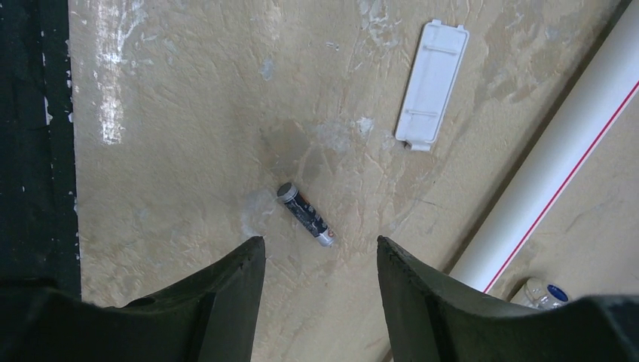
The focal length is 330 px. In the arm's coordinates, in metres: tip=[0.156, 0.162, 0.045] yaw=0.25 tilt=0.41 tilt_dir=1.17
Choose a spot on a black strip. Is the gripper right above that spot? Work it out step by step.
Black strip: at (34, 151)
Spot straight below the gripper: (309, 214)
Offset right in the picture ≈ -0.112 m
Offset up in the picture ≈ 0.042 m
Picture right, in the arm's axes = (cos(yaw), sin(yaw)) = (cos(0.25), sin(0.25)) = (0.969, 0.247)
Picture up, in the arm's axes = (-sin(yaw), cos(yaw)) = (-0.247, 0.969)
Move = offset right × picture right + offset up × picture up = -0.112 × (0.969, 0.247) + 0.042 × (-0.247, 0.969) = (-0.119, 0.013) m
Target = tip + move = (0.156, 0.162) + (-0.119, 0.013) = (0.037, 0.175) m
Distance to move = √((-0.119)² + 0.013²) = 0.120 m
Lined up (within 0.02 m)? 0.120 ≥ 0.02, so no
